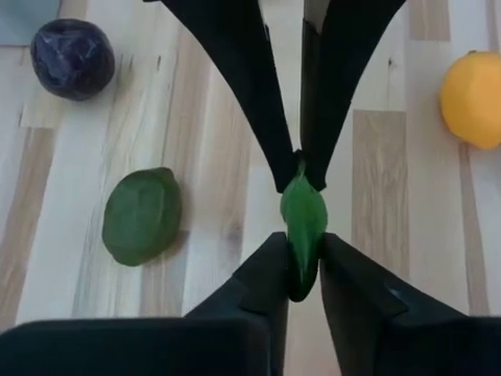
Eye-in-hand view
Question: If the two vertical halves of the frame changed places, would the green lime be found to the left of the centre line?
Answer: no

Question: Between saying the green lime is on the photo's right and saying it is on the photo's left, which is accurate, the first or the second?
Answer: the second

